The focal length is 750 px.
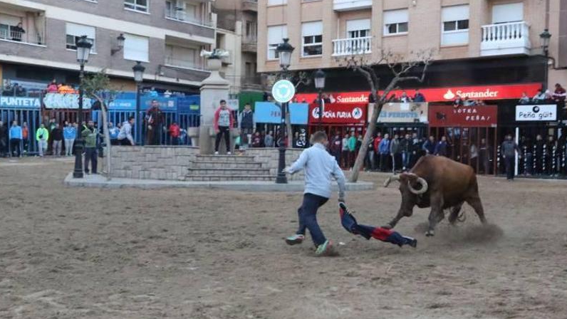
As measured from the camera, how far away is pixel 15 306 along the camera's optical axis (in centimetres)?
678

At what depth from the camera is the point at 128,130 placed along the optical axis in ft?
78.8

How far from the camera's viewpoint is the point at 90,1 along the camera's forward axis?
4147 cm

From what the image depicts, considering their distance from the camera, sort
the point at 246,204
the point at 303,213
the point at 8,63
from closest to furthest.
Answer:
the point at 303,213, the point at 246,204, the point at 8,63

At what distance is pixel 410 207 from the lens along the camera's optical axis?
10722 millimetres

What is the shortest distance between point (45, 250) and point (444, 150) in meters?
20.9

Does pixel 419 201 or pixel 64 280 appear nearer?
pixel 64 280

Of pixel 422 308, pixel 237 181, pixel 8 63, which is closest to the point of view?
pixel 422 308

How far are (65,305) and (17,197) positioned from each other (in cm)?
978

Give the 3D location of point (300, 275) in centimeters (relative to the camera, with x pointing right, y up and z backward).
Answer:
(18, -128, -825)

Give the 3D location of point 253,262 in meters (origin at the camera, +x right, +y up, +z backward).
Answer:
(-0.37, -1.25, -9.09)

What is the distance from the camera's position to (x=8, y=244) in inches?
394

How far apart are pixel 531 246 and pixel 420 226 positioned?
1672mm

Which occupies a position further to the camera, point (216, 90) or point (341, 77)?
point (341, 77)

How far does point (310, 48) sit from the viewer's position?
4004 centimetres

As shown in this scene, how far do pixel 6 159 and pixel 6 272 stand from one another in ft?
77.4

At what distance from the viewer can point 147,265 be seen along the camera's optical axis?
348 inches

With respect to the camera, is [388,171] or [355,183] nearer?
[355,183]

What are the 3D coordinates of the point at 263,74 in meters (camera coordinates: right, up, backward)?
(-1.20, 5.02, -44.10)

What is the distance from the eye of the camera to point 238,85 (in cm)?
5198

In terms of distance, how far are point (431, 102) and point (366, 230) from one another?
25.7 meters

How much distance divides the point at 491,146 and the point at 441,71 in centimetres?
782

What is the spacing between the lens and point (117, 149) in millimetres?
21308
